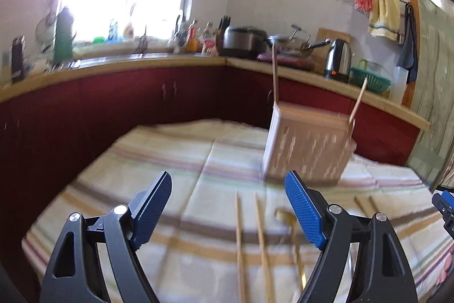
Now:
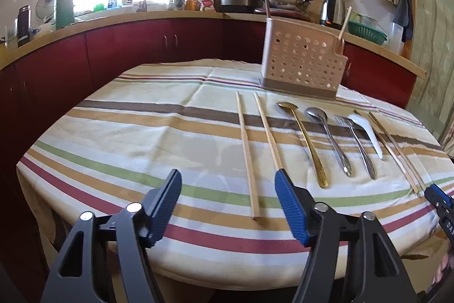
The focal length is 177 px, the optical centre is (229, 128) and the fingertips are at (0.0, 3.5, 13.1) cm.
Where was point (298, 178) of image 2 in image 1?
[284, 302]
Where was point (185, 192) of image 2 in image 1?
out of view
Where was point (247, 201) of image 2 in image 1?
out of view
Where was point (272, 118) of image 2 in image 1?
[269, 236]
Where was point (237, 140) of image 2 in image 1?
[232, 267]
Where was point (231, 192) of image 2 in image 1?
out of view
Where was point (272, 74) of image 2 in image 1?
[274, 171]
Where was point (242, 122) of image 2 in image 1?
[239, 243]
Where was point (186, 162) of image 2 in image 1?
[187, 290]
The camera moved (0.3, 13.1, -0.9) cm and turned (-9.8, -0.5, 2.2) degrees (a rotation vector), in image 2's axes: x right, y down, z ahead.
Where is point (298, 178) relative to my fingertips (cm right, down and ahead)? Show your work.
In image 1: (284, 302)
Lens distortion: too large to triangulate
Depth by eye ≈ 16.6 cm
Right of the camera ≈ 7.2 cm
Down from the camera ≈ 5.2 cm
Offset = (right, down, depth) − fingertips = (7.2, 5.2, 16.6) − (0.0, 3.5, 13.1) = (7.2, 1.7, 3.5) cm
Between the fingers? no
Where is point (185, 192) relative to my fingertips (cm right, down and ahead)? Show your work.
In image 1: out of view, so can't triangulate
Depth by eye ≈ 14.5 cm
Right of the camera ≈ -3.8 cm
Down from the camera ≈ 5.7 cm
Offset = (right, down, depth) − fingertips = (-3.8, 5.7, 14.5) − (0.0, 3.5, 13.1) = (-3.8, 2.2, 1.4) cm
Between the fingers? no
